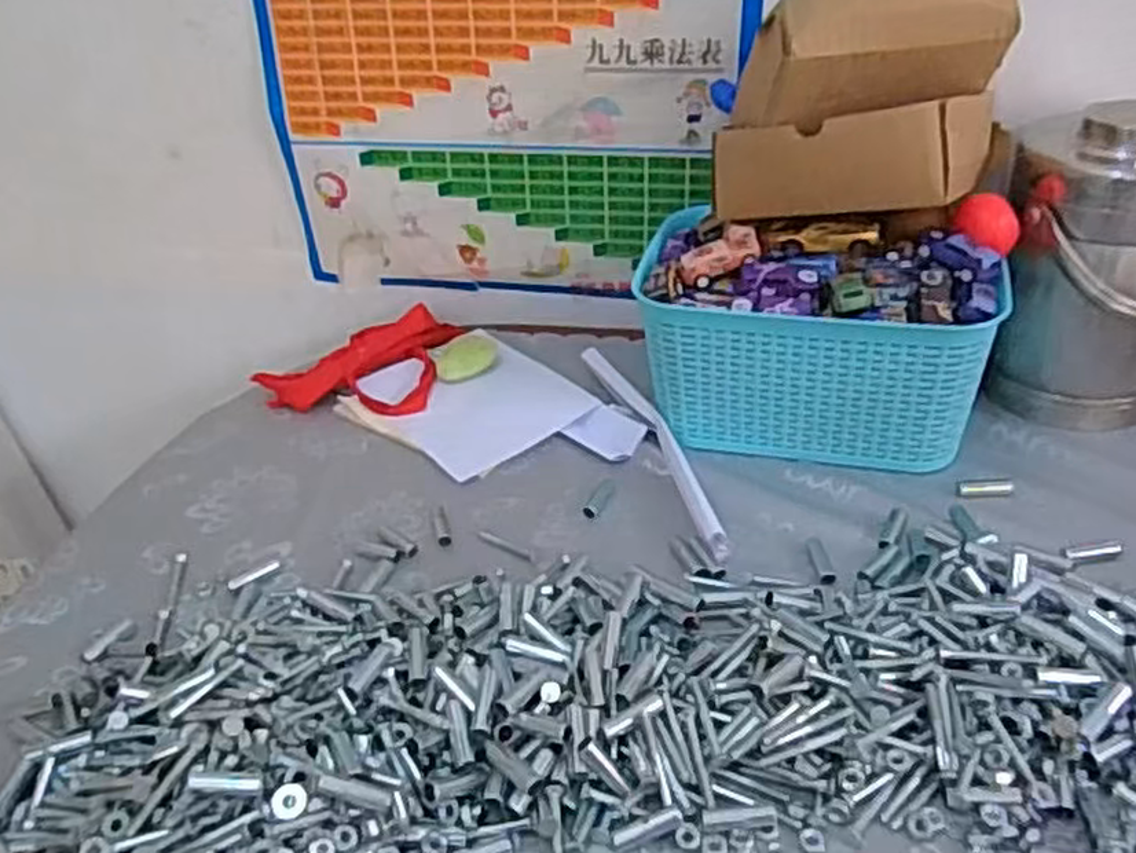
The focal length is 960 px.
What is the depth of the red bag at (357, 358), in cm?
95.2
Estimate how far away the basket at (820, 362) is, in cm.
79.5
